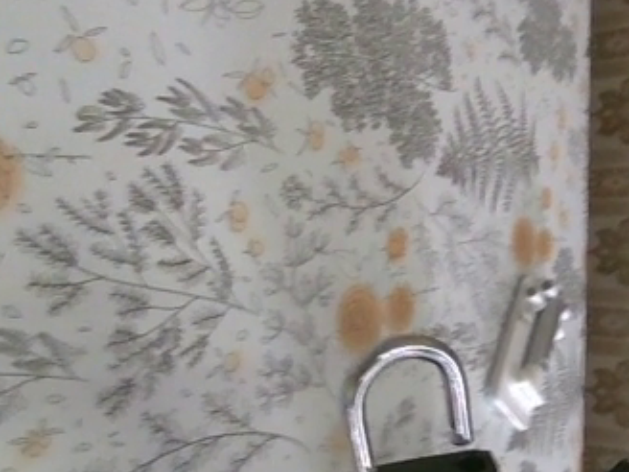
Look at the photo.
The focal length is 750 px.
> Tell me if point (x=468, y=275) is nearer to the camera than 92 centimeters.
yep
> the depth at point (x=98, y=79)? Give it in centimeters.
30.1 centimeters
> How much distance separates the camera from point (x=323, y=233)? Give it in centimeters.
40.0 centimeters
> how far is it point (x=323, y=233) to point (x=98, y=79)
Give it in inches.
5.7 inches
